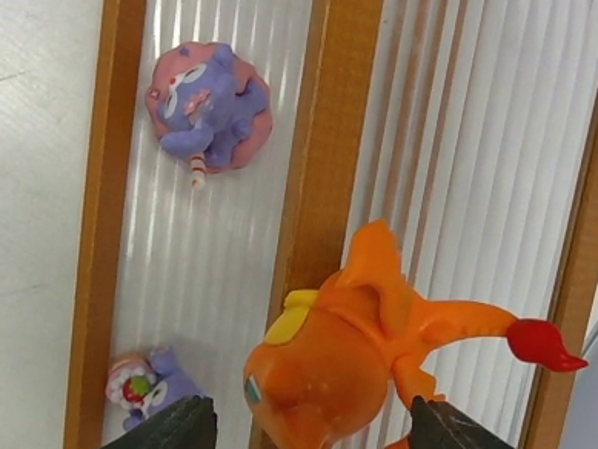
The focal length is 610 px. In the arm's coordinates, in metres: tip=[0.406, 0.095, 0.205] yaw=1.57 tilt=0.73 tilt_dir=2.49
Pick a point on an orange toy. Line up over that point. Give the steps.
Orange toy: at (363, 331)
Going straight down, the gripper lands at: (282, 358)
Error right in the image ≈ 0.024 m
Error up in the image ≈ 0.004 m
Image right, in the arm's axes = (cos(yaw), sin(yaw)) = (cos(1.57), sin(1.57)) = (0.001, 1.000)
Image up, in the arm's axes = (-sin(yaw), cos(yaw)) = (-1.000, 0.001)
Move = error right · image right + error up · image up = 0.024 · (0.001, 1.000) + 0.004 · (-1.000, 0.001) = (-0.004, 0.024) m
New position = tip + move = (0.406, 0.095) + (-0.004, 0.024) = (0.402, 0.119) m
Length of the move = √((-0.004)² + 0.024²) = 0.024 m
Lined up before moving (within 0.02 m)? 0.024 ≥ 0.02, so no
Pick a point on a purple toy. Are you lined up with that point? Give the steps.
Purple toy: at (148, 383)
Going straight down, the gripper lands at: (282, 358)
Error right in the image ≈ -0.002 m
Error up in the image ≈ -0.071 m
Image right, in the arm's axes = (cos(yaw), sin(yaw)) = (cos(1.57), sin(1.57)) = (0.001, 1.000)
Image up, in the arm's axes = (-sin(yaw), cos(yaw)) = (-1.000, 0.001)
Move = error right · image right + error up · image up = -0.002 · (0.001, 1.000) + (-0.071) · (-1.000, 0.001) = (0.071, -0.002) m
New position = tip + move = (0.406, 0.095) + (0.071, -0.002) = (0.477, 0.093) m
Length of the move = √(0.071² + (-0.002)²) = 0.071 m
Lined up (within 0.02 m)? 0.071 ≥ 0.02, so no
